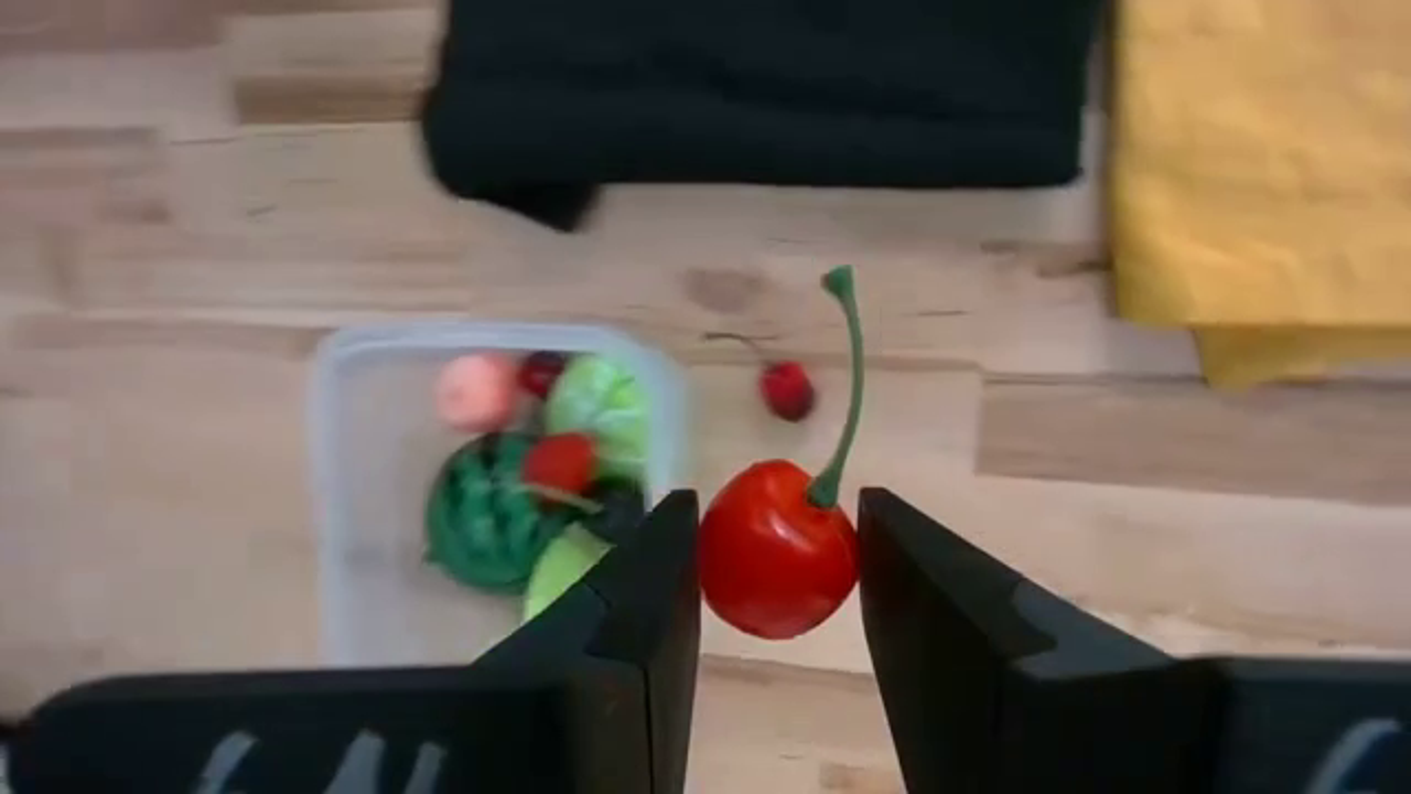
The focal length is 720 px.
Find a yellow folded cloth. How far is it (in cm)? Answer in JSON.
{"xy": [1268, 164], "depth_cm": 23.0}
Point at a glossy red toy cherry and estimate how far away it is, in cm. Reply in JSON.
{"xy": [777, 548], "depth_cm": 9.8}
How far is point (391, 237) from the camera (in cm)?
30.5
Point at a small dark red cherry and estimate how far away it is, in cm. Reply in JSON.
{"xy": [788, 391], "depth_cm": 26.8}
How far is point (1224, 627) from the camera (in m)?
0.266
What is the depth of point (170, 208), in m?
0.326
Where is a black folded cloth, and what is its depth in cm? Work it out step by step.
Pixel: (761, 91)
Edge pixels: (422, 115), (1081, 115)
Span in the image = 1081 - 422 = 659 px
Actual span ≈ 23.0 cm
Depth = focal length * actual span / span in the image = 720 * 23.0 / 659 = 25.1 cm
